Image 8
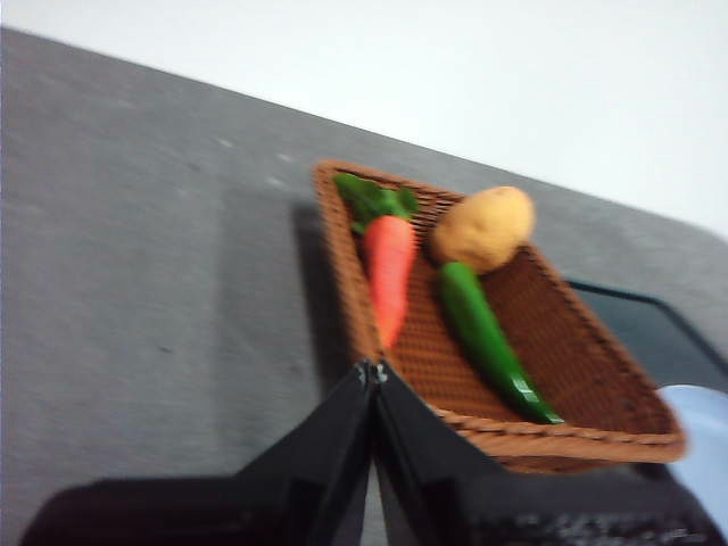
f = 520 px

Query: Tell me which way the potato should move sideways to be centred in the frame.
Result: left
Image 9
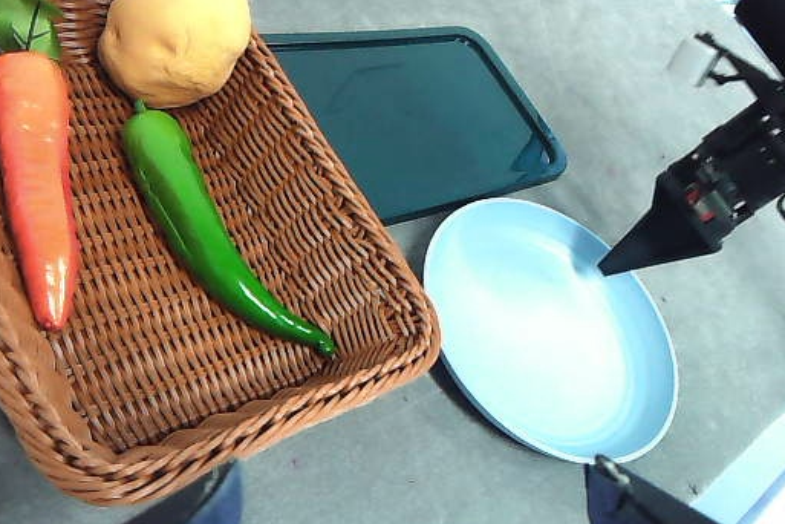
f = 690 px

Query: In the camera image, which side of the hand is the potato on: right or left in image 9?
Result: left
